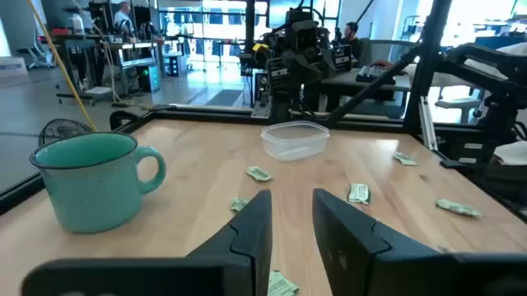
<question>What side-to-side motion aligns the claw with the handle? Answer in inches.</question>
<answer>left: 6.9</answer>
<question>Does the end effector need a leftward or rightward shift to align with the mug?</question>
<answer>left</answer>
<question>distance camera the mug
Answer in inches. Number only.</question>
<answer>12.0</answer>
